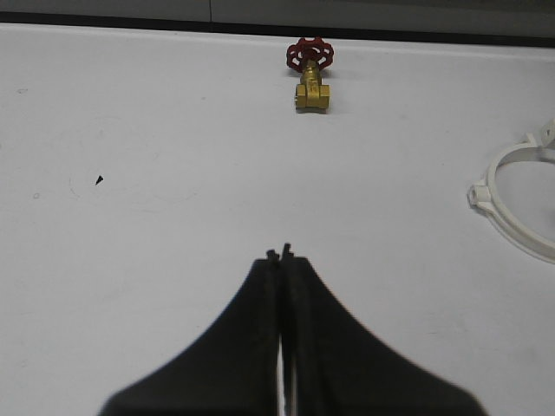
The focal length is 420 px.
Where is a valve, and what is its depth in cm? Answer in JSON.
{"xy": [309, 56], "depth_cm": 45.5}
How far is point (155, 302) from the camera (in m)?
0.317
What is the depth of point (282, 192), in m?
0.383
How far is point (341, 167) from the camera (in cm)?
40.5
